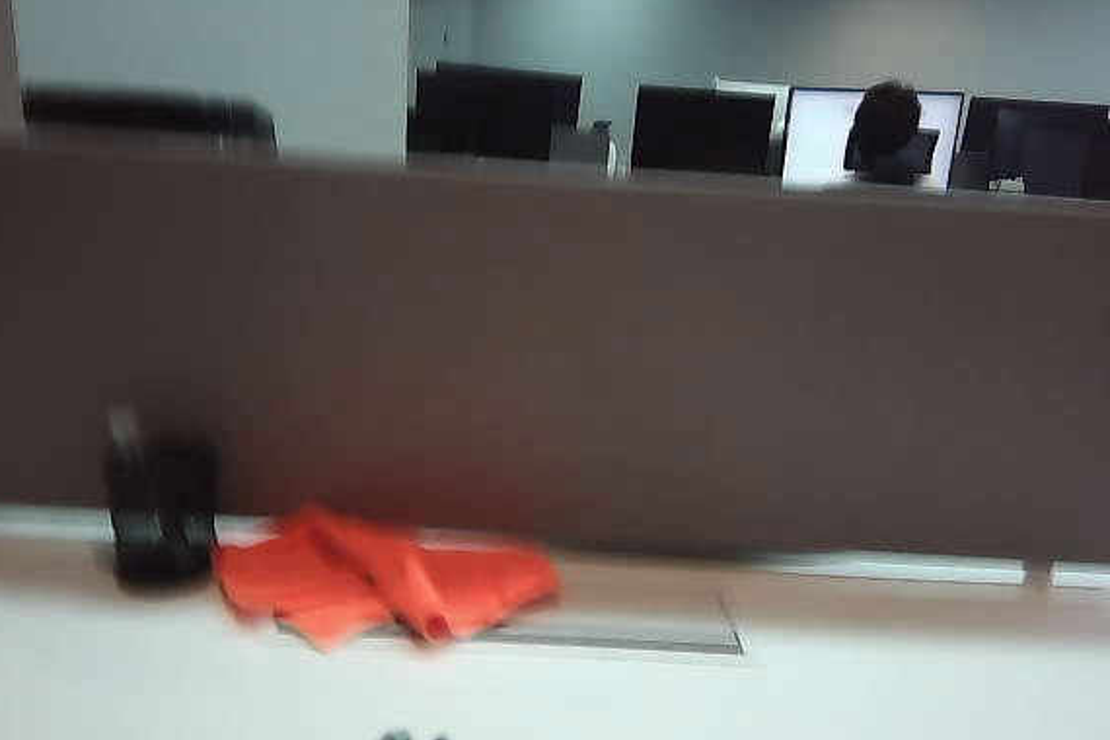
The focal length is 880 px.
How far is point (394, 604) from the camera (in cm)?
71.4
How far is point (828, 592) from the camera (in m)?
0.793
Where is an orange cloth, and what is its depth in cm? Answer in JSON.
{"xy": [386, 573], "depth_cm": 73.2}
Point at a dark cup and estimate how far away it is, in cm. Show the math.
Position in the image: (160, 511)
Opposite edges: (159, 439), (159, 583)
Span in pixels = 583 − 439 = 144 px
Real span ≈ 12.5 cm
Depth = focal length × real span ÷ span in pixels = 880 × 12.5 ÷ 144 = 76.4 cm
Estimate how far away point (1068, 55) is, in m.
4.981
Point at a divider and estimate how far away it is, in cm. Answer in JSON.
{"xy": [641, 357], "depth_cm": 75.2}
